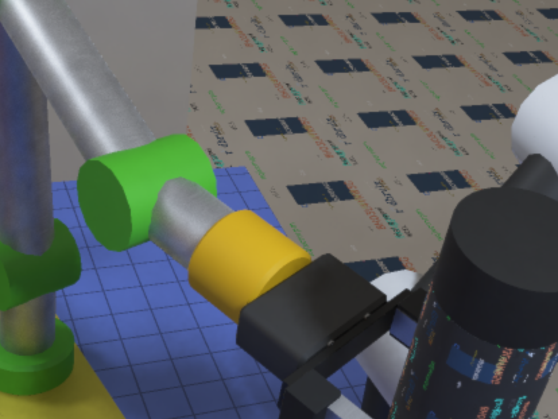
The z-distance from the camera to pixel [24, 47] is 81.7 centimetres.
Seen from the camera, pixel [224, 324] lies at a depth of 114.7 centimetres.
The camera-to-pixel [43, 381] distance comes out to 102.6 centimetres.
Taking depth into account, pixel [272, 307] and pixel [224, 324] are 48.2 centimetres apart.
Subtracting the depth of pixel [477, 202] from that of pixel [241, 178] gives 82.7 centimetres.
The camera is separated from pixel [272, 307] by 67.1 centimetres.
